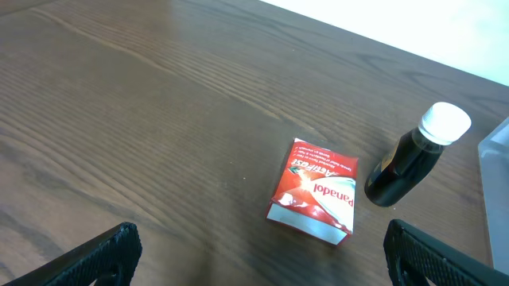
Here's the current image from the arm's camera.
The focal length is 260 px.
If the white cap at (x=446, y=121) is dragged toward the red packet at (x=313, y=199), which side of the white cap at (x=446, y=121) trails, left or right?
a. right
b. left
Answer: a
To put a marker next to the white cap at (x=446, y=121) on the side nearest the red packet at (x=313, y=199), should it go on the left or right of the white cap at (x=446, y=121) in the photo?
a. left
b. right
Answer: a
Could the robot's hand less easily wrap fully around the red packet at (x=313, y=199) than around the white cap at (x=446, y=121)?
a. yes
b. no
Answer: a
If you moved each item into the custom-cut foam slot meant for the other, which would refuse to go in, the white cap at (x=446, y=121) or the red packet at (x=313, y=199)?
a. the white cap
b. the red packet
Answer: b
